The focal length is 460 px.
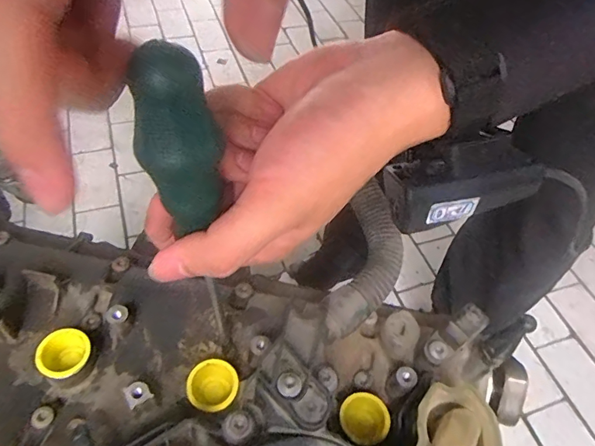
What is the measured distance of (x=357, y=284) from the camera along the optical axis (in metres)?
0.281

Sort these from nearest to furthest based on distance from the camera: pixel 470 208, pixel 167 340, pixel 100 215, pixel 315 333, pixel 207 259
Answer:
1. pixel 207 259
2. pixel 470 208
3. pixel 315 333
4. pixel 167 340
5. pixel 100 215

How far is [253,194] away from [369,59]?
0.078m

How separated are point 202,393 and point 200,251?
129 mm

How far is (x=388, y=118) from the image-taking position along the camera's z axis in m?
0.186

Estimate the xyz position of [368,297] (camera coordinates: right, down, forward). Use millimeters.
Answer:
(43, 45, 275)

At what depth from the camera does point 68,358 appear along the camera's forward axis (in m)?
0.277

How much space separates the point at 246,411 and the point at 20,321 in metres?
0.150

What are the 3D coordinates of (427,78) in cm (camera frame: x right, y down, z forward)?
(5.3, -5.9, 18.5)

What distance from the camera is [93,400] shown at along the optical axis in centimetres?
26.3

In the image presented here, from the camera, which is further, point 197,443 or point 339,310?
point 339,310

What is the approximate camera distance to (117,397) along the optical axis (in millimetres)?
261

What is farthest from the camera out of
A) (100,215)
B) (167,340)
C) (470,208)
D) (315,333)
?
(100,215)

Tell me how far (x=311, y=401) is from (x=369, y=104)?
0.468 ft

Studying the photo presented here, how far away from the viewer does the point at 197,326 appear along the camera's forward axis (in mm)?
293

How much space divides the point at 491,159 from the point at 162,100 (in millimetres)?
147

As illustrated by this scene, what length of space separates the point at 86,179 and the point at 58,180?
41.10 inches

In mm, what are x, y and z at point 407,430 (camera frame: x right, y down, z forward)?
(61, 115, 254)

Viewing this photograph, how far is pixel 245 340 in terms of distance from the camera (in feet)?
0.970

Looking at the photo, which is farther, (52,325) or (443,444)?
(52,325)

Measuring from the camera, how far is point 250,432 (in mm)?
242

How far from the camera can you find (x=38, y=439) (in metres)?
0.249

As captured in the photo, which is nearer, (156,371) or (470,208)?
(470,208)
